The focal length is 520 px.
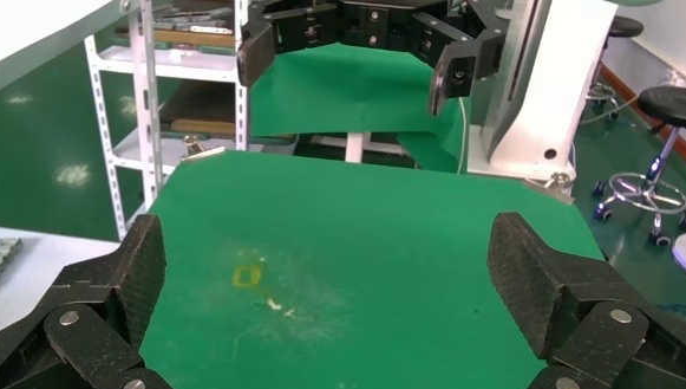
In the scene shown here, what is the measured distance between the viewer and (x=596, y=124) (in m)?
3.152

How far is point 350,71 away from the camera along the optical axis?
1301 millimetres

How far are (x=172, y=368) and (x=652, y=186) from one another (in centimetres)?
240.4

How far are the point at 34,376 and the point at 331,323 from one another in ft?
1.467

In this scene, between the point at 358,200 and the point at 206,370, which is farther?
the point at 358,200

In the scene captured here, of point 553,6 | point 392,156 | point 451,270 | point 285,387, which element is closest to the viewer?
point 285,387

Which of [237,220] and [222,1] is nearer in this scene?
[237,220]

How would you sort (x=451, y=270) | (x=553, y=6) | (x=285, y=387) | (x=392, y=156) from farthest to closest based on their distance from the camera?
(x=392, y=156)
(x=553, y=6)
(x=451, y=270)
(x=285, y=387)

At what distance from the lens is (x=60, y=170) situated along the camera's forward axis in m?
2.151

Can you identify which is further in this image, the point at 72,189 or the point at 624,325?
the point at 72,189

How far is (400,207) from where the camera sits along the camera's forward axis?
71.5cm

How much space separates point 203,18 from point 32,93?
1762 millimetres

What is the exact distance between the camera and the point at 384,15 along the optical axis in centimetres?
31.9

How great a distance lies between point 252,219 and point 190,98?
114.7 centimetres

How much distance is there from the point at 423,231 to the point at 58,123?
242.8 centimetres

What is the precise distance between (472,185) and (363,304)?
1.033 ft

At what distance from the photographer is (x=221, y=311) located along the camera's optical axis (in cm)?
51.6

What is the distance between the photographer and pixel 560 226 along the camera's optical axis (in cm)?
72.1

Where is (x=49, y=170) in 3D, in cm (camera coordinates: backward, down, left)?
(-214.1, -10.4, 129.8)

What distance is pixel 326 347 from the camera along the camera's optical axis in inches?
19.72

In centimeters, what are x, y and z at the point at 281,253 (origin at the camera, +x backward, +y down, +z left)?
(-60.2, 7.0, 7.3)

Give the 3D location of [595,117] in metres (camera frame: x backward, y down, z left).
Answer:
(-3.142, -0.446, -1.457)

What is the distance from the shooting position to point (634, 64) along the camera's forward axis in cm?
333.0
